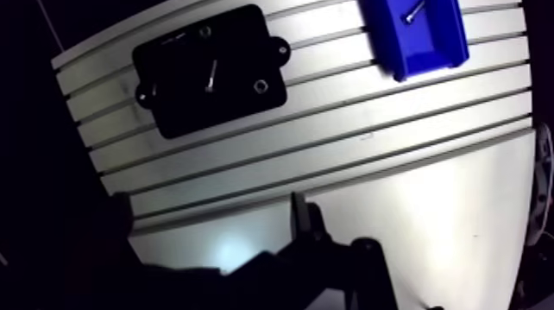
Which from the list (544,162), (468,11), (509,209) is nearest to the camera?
(468,11)

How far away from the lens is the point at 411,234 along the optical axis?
557mm

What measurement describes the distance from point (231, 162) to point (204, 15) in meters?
0.23

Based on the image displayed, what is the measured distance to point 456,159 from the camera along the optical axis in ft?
1.65

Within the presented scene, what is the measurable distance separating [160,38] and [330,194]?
35.5cm

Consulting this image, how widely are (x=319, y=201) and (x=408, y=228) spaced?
0.18 metres

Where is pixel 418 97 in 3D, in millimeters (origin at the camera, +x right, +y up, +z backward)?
(220, 90, -474)

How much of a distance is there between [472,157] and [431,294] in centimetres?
32.0

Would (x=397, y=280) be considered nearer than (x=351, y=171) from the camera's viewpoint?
No

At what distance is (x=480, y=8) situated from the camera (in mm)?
419

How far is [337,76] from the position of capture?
467mm

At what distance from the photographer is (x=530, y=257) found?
1867mm

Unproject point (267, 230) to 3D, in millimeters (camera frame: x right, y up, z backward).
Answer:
(-15, -128, -555)

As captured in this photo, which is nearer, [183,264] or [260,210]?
[260,210]

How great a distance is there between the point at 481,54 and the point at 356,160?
0.902 feet

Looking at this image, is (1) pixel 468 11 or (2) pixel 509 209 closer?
(1) pixel 468 11

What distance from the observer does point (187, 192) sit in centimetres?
54.2

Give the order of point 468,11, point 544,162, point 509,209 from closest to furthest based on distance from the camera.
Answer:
point 468,11
point 544,162
point 509,209

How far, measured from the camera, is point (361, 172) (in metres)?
0.52

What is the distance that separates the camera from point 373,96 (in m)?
0.48

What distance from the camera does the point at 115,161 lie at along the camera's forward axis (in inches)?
20.55

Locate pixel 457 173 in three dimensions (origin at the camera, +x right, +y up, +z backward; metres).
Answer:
(0.314, -0.031, -0.512)

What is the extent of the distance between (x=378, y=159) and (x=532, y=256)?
234.5 cm
